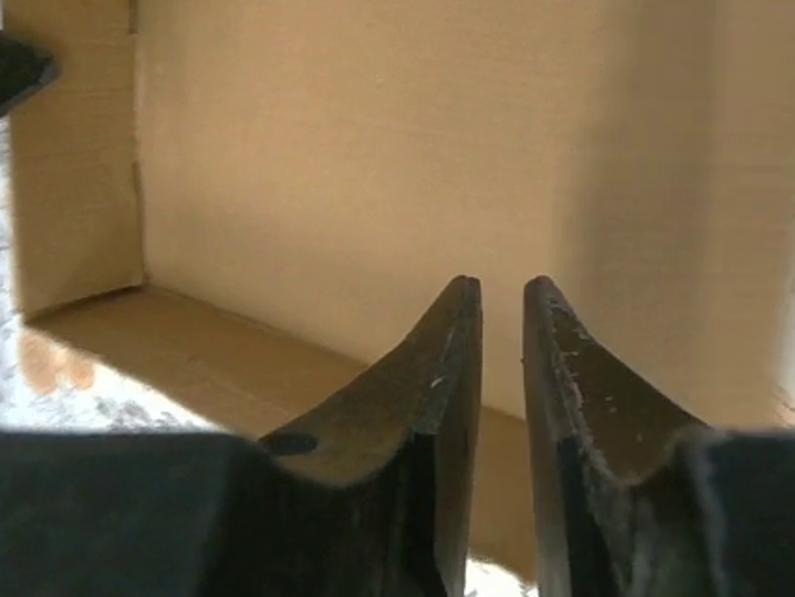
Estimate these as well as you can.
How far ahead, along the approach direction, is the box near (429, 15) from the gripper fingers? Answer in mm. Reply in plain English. Counting only the direction the gripper points, the box near (429, 15) is ahead of the jaw tips by 154 mm.
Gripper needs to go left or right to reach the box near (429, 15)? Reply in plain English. To bring the tool in line with the box near (429, 15), nudge it left.
